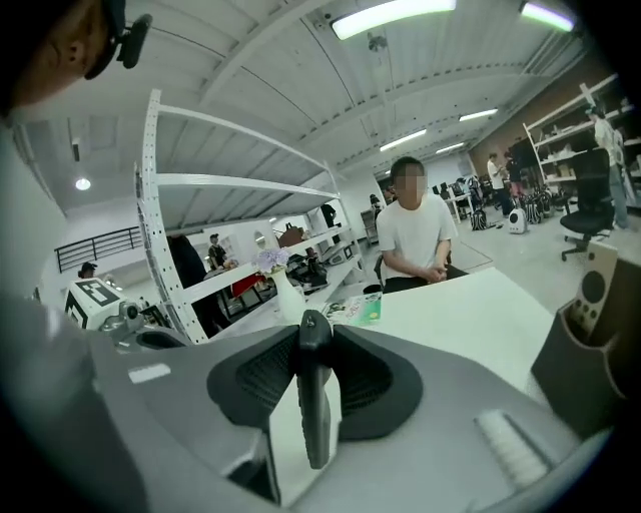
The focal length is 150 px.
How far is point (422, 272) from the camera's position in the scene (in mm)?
803

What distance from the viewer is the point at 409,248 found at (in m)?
0.908

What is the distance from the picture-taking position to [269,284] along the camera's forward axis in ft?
9.768

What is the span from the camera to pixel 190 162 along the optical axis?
2.623 ft

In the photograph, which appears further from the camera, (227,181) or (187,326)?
(227,181)

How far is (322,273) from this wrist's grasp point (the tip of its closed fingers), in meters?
1.201

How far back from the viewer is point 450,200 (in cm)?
338.0

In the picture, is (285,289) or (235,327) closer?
(285,289)

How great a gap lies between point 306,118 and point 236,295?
290.0 centimetres

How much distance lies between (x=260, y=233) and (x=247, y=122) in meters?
3.101

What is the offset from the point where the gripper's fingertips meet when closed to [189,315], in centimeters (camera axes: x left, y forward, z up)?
(39.1, 25.9, -14.7)

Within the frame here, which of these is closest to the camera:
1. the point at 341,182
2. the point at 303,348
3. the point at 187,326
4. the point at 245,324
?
the point at 303,348

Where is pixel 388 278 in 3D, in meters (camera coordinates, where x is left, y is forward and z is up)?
(-0.503, 1.028, -0.199)

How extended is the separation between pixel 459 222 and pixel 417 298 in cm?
471.3

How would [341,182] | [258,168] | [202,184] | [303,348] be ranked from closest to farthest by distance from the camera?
[303,348]
[202,184]
[258,168]
[341,182]

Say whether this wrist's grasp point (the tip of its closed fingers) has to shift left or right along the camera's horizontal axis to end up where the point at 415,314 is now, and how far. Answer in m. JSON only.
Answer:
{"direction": "right", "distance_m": 0.257}

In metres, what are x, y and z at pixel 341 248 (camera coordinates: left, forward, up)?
(-0.273, 1.813, 0.019)

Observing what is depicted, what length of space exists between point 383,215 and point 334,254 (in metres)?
0.927

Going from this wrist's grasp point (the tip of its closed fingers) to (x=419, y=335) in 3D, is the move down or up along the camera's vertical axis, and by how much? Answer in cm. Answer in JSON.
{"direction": "down", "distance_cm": 13.1}

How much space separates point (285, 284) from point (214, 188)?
589 millimetres

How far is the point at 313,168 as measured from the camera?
177.2cm

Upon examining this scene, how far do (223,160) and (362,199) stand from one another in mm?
4973

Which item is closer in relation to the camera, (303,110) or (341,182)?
(303,110)

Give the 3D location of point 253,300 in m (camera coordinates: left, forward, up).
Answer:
(1.141, 2.498, -0.878)

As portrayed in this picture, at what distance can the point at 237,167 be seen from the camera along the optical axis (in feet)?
3.804

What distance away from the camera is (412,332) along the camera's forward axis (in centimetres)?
28.7

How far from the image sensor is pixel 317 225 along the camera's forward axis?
7.600ft
